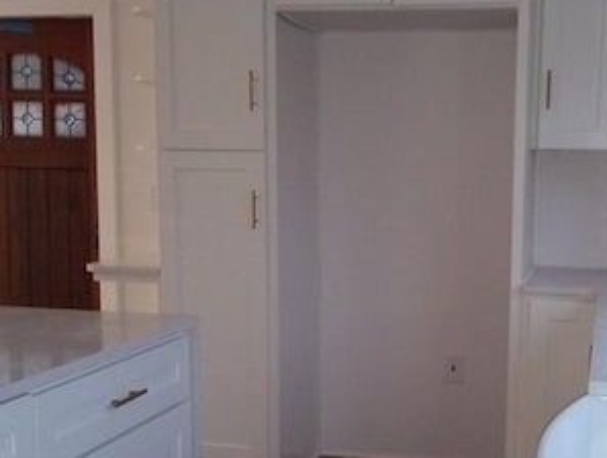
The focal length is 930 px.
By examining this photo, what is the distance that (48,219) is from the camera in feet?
13.9

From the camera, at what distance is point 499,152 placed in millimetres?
3606

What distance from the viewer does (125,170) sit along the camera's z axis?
402 centimetres

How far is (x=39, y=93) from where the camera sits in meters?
4.22

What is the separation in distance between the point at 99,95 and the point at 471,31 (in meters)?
1.57

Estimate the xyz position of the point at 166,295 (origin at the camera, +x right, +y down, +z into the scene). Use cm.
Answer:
(-50, 25, 347)

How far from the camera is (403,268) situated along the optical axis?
3752 millimetres

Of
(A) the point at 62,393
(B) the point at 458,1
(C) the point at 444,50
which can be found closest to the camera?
(A) the point at 62,393

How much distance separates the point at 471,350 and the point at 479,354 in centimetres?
4

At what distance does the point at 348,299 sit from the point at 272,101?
3.12 ft

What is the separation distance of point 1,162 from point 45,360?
8.62 feet

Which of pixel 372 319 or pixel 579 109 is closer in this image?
pixel 579 109

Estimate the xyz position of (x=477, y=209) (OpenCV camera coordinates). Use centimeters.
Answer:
(69, -8, 365)

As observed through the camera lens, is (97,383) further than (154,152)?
No

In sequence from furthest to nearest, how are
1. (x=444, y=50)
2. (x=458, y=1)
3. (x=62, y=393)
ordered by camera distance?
(x=444, y=50), (x=458, y=1), (x=62, y=393)

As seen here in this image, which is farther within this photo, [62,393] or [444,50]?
[444,50]

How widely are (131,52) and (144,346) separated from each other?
84.7 inches

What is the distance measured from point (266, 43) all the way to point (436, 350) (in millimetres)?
1392

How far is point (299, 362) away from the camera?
11.9 feet

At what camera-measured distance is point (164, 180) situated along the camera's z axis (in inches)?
135

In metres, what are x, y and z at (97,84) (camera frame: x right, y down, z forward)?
(-0.85, -0.59, 4.02)

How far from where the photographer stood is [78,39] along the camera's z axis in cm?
415

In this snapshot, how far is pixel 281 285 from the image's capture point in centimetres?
339
